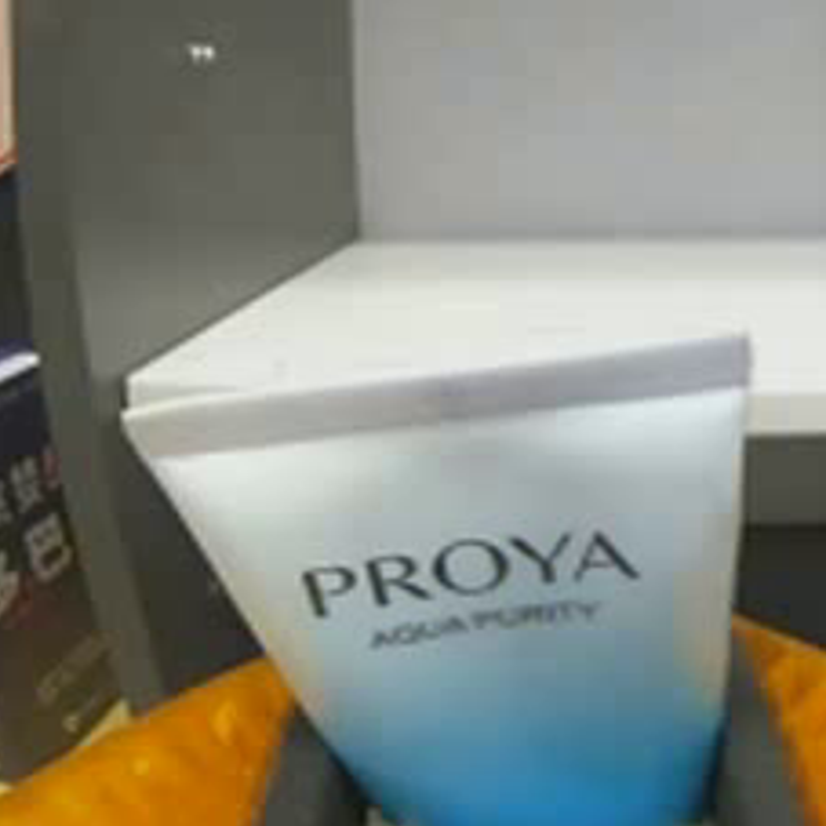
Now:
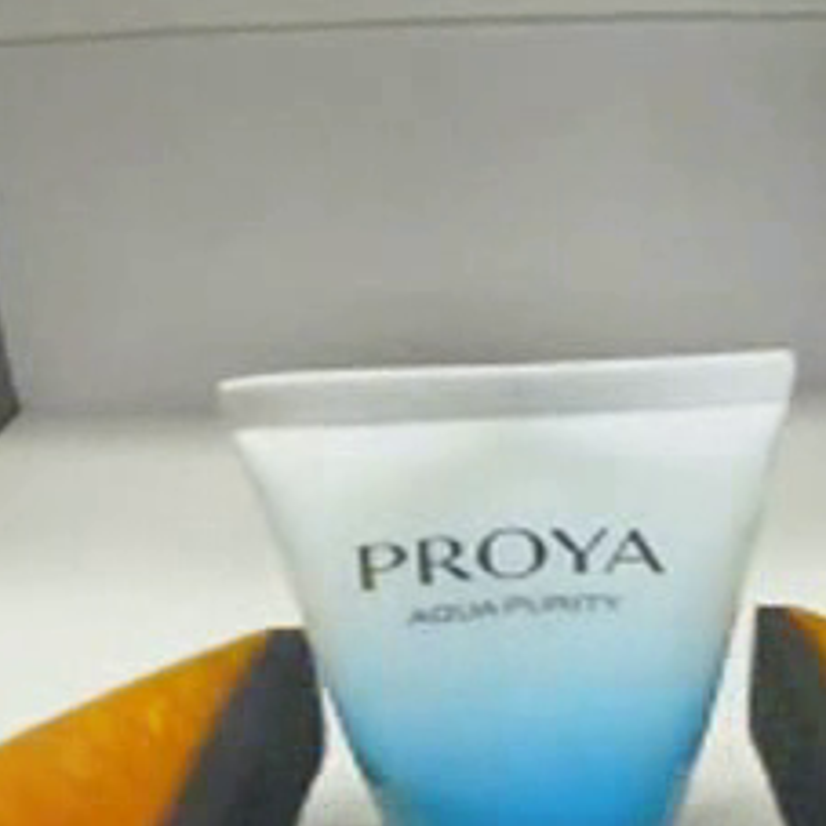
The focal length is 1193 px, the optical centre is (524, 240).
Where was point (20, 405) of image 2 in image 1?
[358, 233]
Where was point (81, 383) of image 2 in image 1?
[406, 218]
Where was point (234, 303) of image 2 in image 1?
[525, 165]
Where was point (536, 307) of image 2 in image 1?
[734, 173]
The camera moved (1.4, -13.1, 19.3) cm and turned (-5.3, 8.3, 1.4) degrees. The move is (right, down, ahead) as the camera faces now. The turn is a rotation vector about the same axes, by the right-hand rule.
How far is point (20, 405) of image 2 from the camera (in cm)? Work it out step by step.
Match in image 1: (358, 233)
Lens distortion: too large to triangulate
Depth ≈ 43.0 cm
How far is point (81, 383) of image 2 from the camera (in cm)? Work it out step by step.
Match in image 1: (406, 218)
Lens distortion: too large to triangulate
Depth ≈ 43.2 cm
